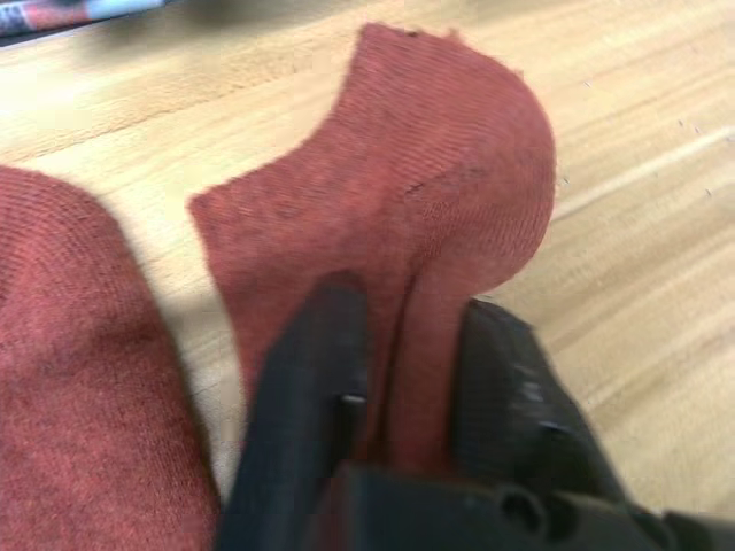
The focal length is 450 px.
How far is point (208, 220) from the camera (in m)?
0.108
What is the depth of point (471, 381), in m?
0.077
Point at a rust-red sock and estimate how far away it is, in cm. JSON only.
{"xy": [417, 192], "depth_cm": 10.3}
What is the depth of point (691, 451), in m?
0.108
